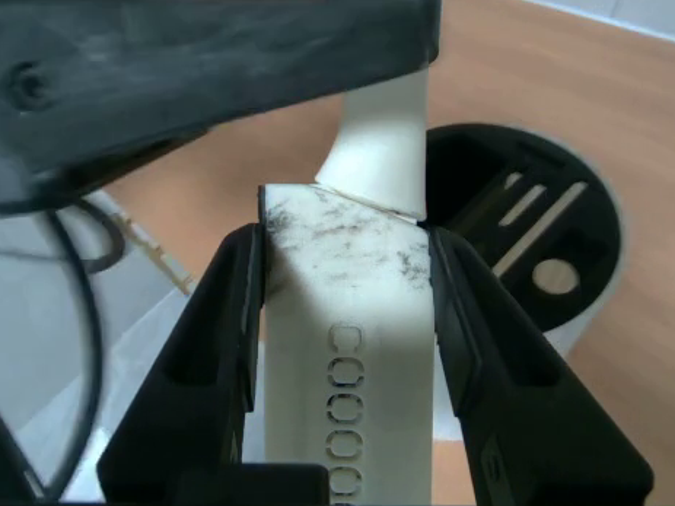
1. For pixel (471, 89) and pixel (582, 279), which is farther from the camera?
pixel (471, 89)
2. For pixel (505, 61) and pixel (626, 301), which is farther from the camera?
pixel (505, 61)
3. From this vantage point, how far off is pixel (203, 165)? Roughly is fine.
62cm
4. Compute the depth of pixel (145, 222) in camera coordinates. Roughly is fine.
58cm
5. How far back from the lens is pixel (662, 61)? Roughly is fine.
59cm
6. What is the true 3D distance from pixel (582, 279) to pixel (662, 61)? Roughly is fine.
50cm
